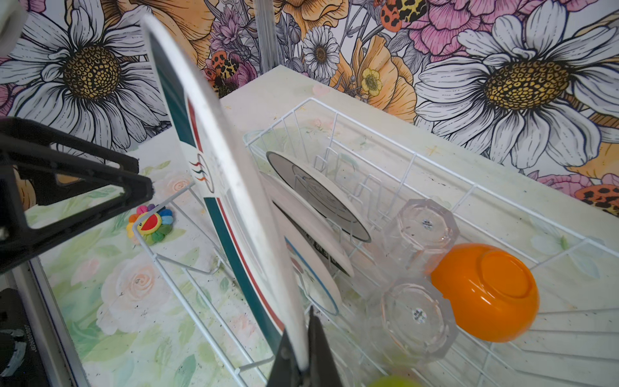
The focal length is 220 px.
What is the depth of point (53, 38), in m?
0.381
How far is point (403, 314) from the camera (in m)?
0.201
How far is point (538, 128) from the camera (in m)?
0.391
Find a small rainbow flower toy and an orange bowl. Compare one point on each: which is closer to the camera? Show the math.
Small rainbow flower toy: pixel (153, 227), depth ~ 37.0 cm
Orange bowl: pixel (480, 277), depth ~ 25.0 cm
Compare the depths: 25.0 < 37.0
Closer to the camera: orange bowl
